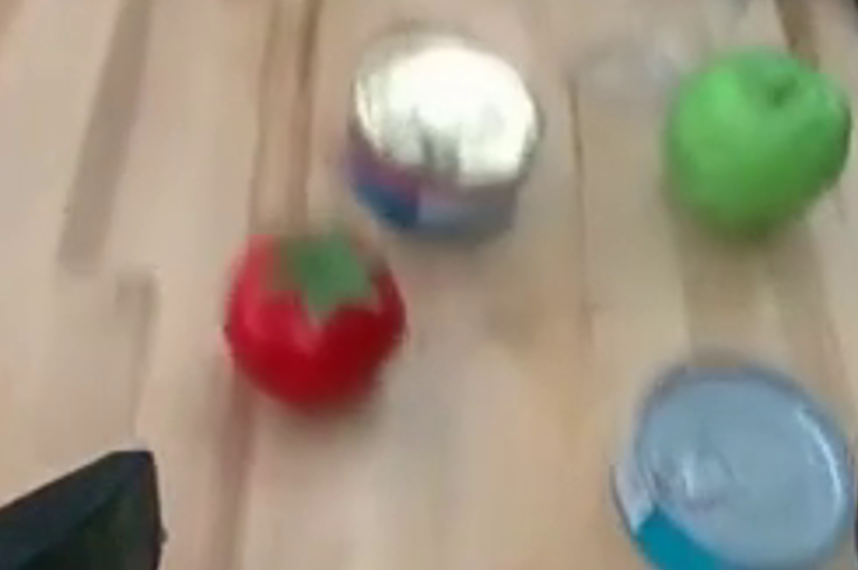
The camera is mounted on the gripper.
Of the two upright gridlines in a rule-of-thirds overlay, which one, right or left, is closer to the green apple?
right
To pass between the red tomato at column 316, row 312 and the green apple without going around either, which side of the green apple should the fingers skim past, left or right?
left
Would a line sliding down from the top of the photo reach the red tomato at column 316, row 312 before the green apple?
no
